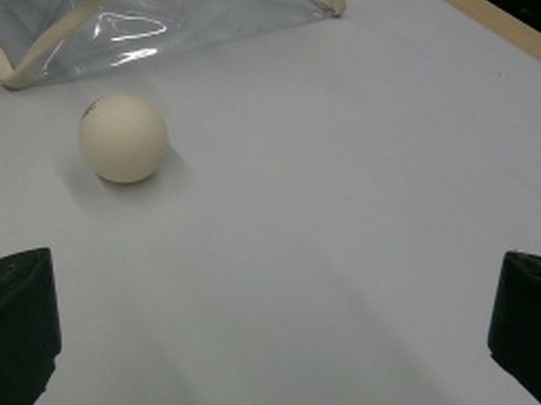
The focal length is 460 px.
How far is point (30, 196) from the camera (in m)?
0.21
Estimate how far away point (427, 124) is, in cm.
28.1
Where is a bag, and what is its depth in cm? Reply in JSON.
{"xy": [51, 32], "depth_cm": 23.6}
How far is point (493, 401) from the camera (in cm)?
17.8
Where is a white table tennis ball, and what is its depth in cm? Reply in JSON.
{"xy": [124, 138], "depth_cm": 19.4}
